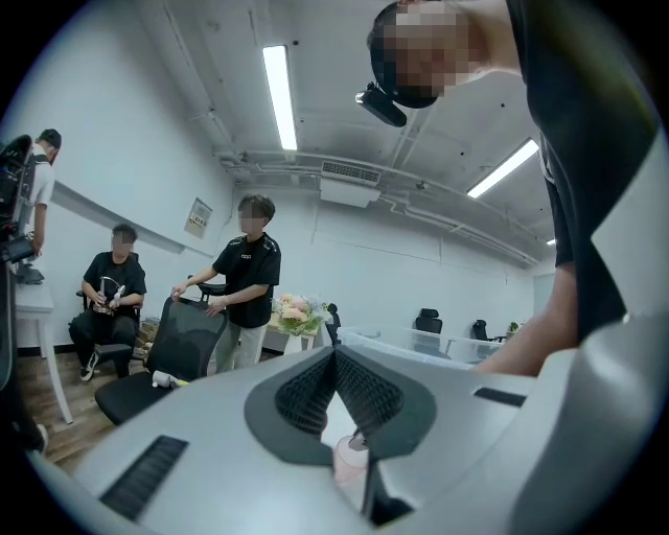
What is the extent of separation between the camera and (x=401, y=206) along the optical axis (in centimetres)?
264.7

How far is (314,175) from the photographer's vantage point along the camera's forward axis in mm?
2461

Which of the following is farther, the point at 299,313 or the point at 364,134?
the point at 364,134

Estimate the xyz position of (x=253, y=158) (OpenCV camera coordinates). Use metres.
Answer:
(-1.365, -1.893, 2.233)

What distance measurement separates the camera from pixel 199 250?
215.2cm

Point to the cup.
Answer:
(349, 461)

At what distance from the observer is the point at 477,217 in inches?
110.40

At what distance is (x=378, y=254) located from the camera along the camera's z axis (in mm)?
2834

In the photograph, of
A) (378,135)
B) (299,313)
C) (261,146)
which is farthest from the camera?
(261,146)

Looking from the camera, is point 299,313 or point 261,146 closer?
point 299,313

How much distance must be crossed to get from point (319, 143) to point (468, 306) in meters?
4.237

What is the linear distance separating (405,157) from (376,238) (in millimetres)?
1496

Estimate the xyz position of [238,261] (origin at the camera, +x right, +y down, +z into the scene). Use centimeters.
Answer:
(-67.6, -4.6, 104.1)

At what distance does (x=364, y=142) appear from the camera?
6.597 ft

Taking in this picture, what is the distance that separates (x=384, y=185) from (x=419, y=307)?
2.295 meters

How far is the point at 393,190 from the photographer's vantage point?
2.411m

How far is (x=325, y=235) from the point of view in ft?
9.277

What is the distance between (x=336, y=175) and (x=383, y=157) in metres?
0.882
